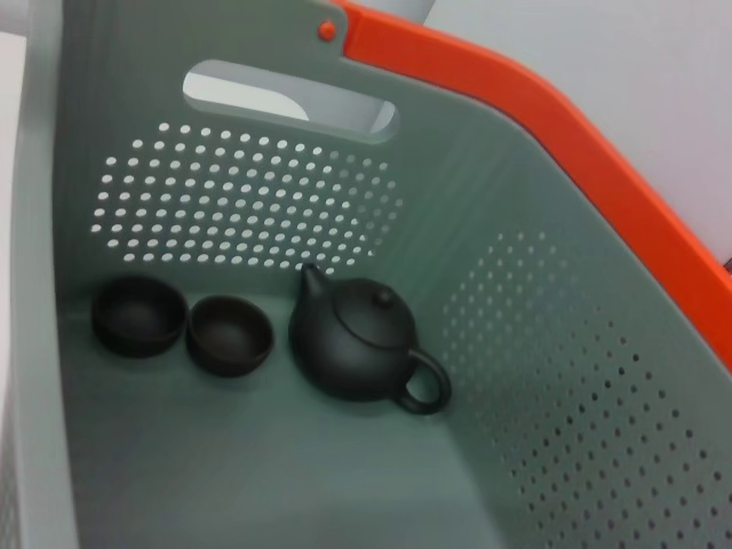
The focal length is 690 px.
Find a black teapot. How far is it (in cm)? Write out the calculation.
Pixel: (357, 341)
Opposite edges: (360, 401), (385, 286)
Span in the image = √((385 - 360)² + (401 - 286)²) = 118 px
Actual span ≈ 6.9 cm
Distance from the camera = focal length · actual span / span in the image = 690 · 6.9 / 118 = 40.3 cm
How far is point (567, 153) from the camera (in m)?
0.352
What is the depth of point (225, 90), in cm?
60.7
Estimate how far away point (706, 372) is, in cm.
28.9
